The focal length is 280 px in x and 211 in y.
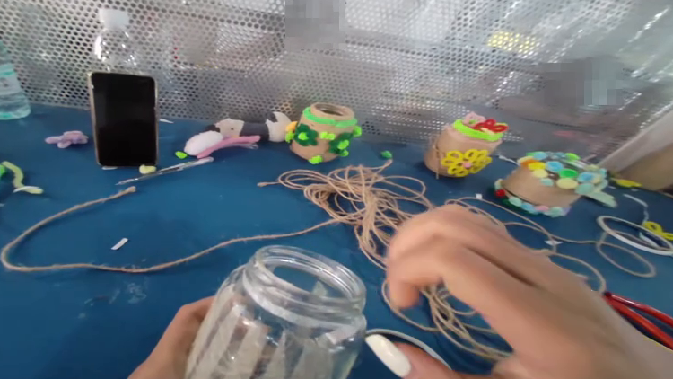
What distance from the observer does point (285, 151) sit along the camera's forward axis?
20.20 inches

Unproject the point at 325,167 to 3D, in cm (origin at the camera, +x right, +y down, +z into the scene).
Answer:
(-2.3, -5.4, 51.8)

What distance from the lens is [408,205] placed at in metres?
0.460

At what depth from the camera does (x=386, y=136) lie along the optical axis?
0.682 metres

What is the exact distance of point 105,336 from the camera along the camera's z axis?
0.200 m

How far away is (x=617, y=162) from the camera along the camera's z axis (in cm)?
86.1

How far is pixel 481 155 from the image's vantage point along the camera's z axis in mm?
544

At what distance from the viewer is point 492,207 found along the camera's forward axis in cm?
53.0

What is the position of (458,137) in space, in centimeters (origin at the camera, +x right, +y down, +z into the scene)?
(20.7, -12.4, 54.1)

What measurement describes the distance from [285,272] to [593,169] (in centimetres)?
51.8

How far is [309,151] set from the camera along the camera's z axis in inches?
18.58

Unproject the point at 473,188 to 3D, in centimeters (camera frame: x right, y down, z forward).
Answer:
(24.4, -0.7, 59.3)

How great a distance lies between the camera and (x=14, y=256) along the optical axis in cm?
21.4
